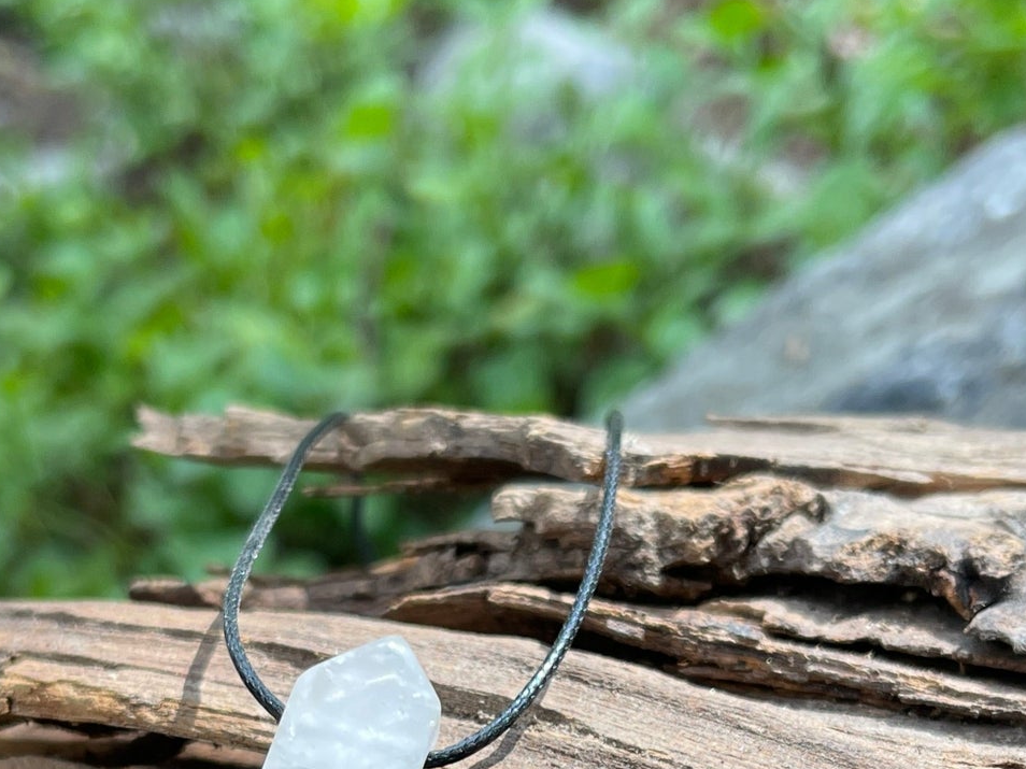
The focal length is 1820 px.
As seen in the photo, which lies farther from the camera: pixel [794, 599] or pixel [172, 433]?
Answer: Pixel [172, 433].
How far off is the waxed cotton cord from whoever took this picture? Round it.
Answer: Approximately 7 inches.
Looking at this photo, what's the depth of pixel [768, 631]? Round it.
Answer: Approximately 8 inches.
How far into the scene is pixel [284, 710], counting from the camera? Round it.
Answer: Approximately 7 inches.
I'd like to know the distance between pixel [172, 433] and the waxed cotton cord near [535, 679]. Round it.
Answer: Approximately 3 inches.
